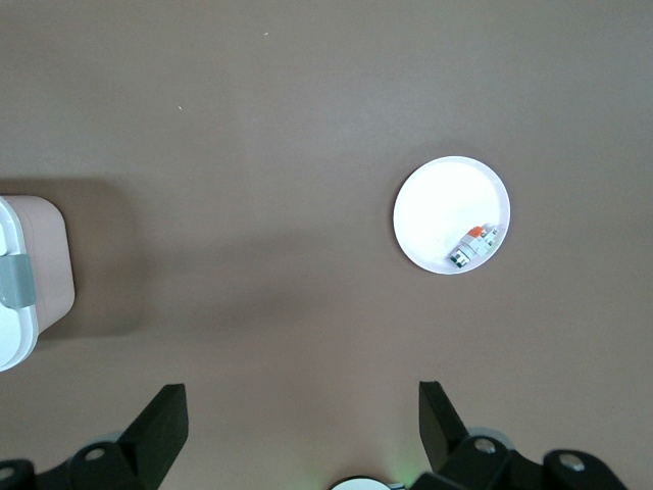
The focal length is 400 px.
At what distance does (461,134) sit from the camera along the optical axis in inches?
24.01

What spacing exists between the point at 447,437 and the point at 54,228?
0.636m

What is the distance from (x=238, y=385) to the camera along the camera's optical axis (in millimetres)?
673

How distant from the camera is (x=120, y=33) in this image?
22.33 inches

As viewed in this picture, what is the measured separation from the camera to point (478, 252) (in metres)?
0.608

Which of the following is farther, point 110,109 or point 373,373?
point 373,373

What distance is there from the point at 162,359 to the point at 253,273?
21.7cm

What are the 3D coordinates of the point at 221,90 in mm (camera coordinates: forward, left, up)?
(586, 159, 233)

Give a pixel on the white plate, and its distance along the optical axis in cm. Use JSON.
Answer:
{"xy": [433, 208], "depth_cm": 62.3}

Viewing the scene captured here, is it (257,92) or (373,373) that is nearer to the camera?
(257,92)

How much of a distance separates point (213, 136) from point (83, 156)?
20.2cm

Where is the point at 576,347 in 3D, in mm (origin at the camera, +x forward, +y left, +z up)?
(682, -433, -176)

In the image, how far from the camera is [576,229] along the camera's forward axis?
0.643 meters

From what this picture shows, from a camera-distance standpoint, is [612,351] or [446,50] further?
[612,351]

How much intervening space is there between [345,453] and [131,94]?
27.20 inches

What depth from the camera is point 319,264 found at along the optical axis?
64.0cm

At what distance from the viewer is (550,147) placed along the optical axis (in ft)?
2.026

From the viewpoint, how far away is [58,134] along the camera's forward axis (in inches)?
23.22
